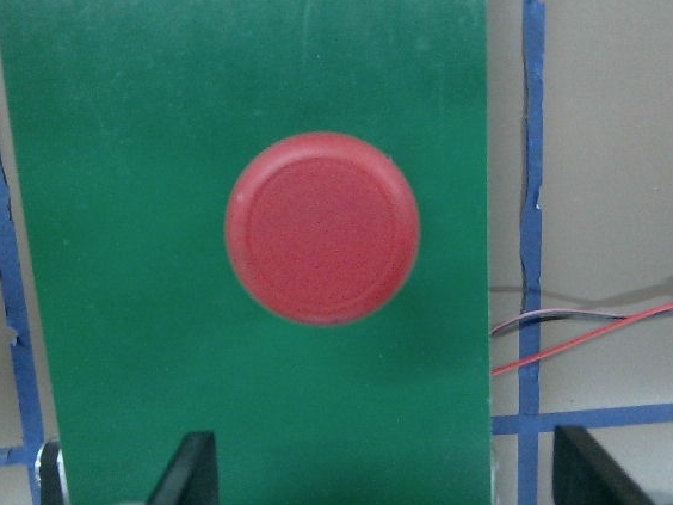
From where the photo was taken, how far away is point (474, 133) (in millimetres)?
175

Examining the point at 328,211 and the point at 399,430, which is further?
the point at 399,430

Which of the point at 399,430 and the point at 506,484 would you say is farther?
the point at 506,484

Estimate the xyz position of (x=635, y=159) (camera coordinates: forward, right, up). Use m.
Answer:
(0.249, 0.135, 0.042)

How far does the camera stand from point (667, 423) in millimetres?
273

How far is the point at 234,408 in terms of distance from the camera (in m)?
0.192

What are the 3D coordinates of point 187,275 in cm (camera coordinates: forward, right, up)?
(18.2, -4.9, -0.7)

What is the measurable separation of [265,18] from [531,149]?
0.137m

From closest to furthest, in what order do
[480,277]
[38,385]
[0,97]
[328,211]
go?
[328,211]
[480,277]
[0,97]
[38,385]

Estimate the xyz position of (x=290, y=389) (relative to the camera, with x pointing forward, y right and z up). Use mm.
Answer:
(191, -16, -47)

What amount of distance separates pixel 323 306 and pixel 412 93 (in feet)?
0.236

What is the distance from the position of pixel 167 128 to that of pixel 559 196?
0.173 metres

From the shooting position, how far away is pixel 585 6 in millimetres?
237

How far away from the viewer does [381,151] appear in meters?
0.176

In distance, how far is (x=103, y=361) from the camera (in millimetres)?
186

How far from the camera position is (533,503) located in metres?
0.279

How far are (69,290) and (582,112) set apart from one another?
0.721ft

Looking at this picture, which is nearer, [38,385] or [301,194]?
[301,194]

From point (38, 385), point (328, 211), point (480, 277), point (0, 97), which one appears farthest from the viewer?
point (38, 385)

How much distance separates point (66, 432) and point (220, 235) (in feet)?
0.283

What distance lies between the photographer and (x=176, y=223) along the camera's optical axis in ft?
0.588

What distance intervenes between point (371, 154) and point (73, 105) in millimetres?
94

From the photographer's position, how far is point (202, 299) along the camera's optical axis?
0.184m
